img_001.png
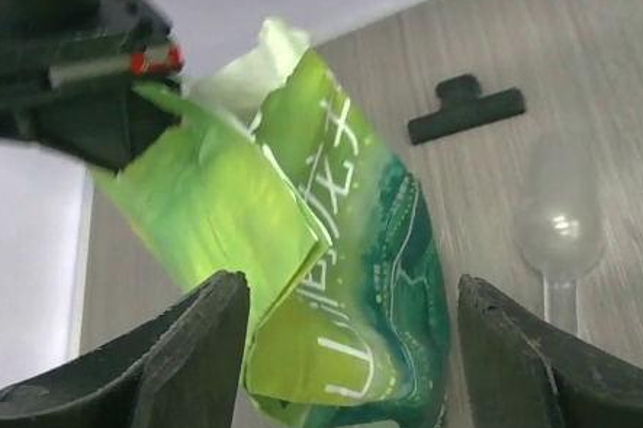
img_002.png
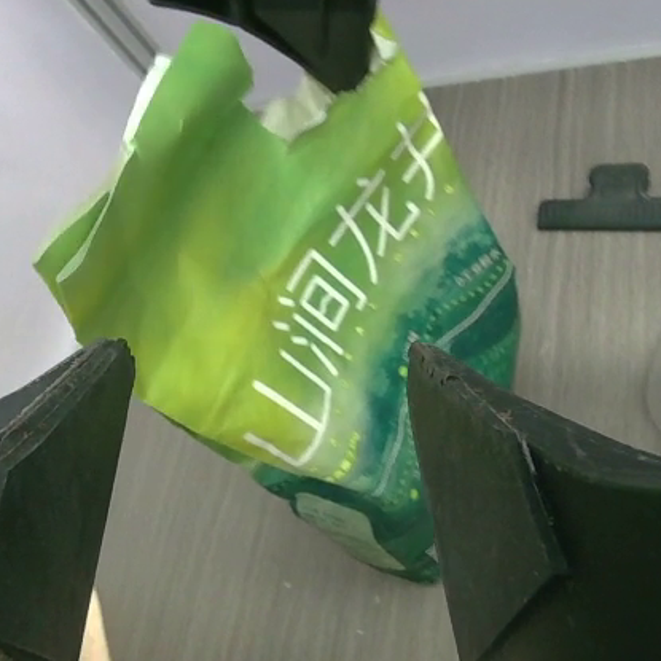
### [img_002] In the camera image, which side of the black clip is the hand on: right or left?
left

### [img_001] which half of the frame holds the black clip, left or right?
right

